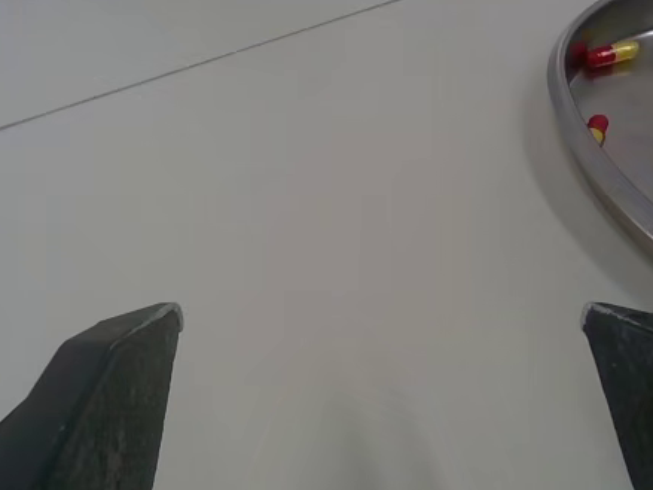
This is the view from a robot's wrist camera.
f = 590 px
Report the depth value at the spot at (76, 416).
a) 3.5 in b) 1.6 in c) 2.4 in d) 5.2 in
c)
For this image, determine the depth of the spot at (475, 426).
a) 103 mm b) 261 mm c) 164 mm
c)
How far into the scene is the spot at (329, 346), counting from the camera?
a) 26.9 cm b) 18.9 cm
b)
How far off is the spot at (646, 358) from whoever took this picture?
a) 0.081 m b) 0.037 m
a)
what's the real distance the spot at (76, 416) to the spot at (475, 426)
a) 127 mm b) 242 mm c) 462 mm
a)
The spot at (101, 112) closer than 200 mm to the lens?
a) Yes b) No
b)
